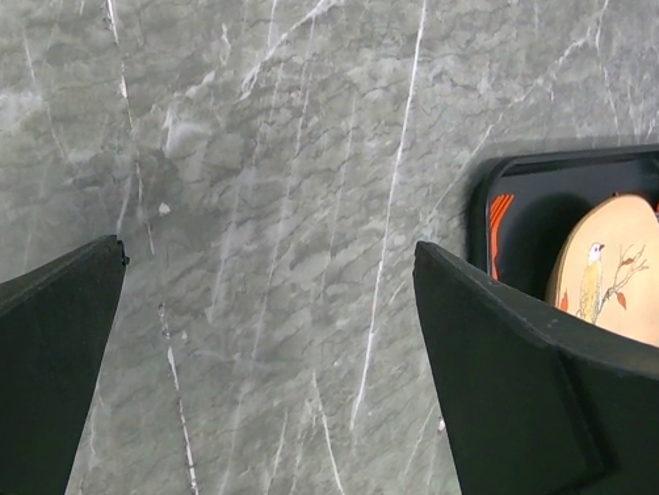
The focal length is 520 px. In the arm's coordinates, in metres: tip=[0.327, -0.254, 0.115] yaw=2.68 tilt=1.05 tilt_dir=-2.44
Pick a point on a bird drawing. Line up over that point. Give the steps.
Bird drawing: pixel (592, 281)
Spot straight below the gripper: (150, 234)
Offset right in the image ≈ 0.377 m
Offset up in the image ≈ -0.044 m
Image right, in the arm's axes = (cos(yaw), sin(yaw)) = (cos(2.68), sin(2.68)) = (-0.895, 0.445)
Image up, in the arm's axes = (-sin(yaw), cos(yaw)) = (-0.445, -0.895)
Move = offset right * image right + offset up * image up = 0.377 * (-0.895, 0.445) + (-0.044) * (-0.445, -0.895) = (-0.318, 0.207) m
New position = tip + move = (0.327, -0.254) + (-0.318, 0.207) = (0.009, -0.047) m
Distance to move = sqrt((-0.318)^2 + 0.207^2) = 0.379 m
Lined up to begin with (within 0.02 m)? 0.379 >= 0.02, so no
